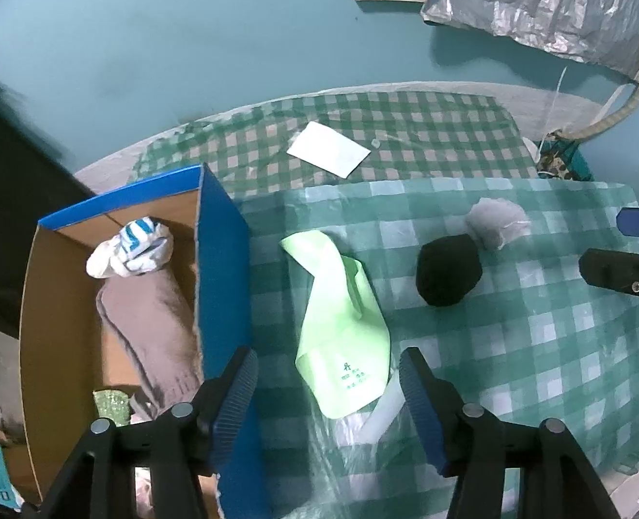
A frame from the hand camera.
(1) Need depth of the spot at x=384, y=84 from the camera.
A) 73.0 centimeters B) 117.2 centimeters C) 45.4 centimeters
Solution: A
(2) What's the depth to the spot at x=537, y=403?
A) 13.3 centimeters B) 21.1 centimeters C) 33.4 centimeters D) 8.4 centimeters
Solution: B
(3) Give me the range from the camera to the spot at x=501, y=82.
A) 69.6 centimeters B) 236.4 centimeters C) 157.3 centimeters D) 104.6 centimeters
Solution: A
